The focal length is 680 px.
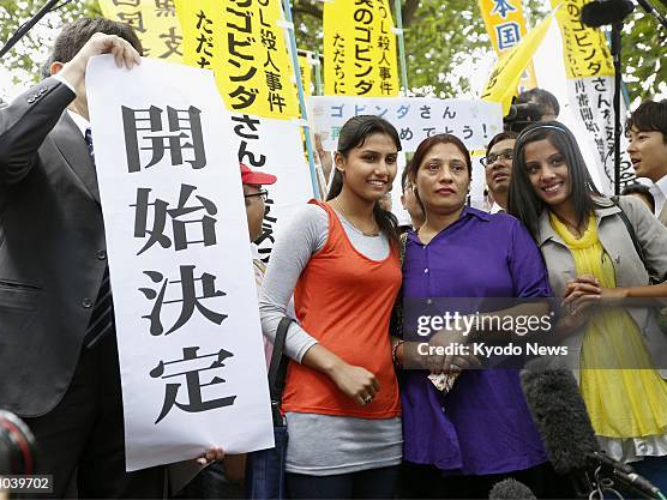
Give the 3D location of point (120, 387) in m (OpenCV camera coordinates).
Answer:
(-0.64, 0.42, 2.06)

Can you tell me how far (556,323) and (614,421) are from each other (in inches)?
15.1

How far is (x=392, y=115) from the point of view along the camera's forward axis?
473 cm

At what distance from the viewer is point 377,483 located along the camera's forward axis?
89.6 inches

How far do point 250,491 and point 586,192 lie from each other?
1571 mm

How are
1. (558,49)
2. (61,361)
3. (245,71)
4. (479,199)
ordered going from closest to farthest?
(61,361) → (245,71) → (479,199) → (558,49)

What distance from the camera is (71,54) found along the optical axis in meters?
2.16

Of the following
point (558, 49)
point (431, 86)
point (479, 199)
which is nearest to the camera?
point (479, 199)

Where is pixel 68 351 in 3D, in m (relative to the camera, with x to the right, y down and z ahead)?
(-0.74, 0.28, 1.91)

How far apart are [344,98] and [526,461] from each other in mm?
2927

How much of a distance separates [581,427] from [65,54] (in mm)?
1852

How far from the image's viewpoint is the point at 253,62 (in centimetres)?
411

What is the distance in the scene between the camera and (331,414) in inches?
87.3

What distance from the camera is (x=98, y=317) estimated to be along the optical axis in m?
2.03

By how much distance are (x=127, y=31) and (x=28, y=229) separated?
73cm

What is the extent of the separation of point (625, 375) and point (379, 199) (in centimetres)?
105

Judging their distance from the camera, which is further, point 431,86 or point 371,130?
point 431,86

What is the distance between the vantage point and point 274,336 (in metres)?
2.27

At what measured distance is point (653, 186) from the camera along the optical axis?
341 centimetres

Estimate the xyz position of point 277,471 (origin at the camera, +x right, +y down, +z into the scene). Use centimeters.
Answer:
(-18, 71, 220)

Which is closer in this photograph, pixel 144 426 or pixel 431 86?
pixel 144 426

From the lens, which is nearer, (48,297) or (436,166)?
(48,297)

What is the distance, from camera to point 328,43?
19.1 ft
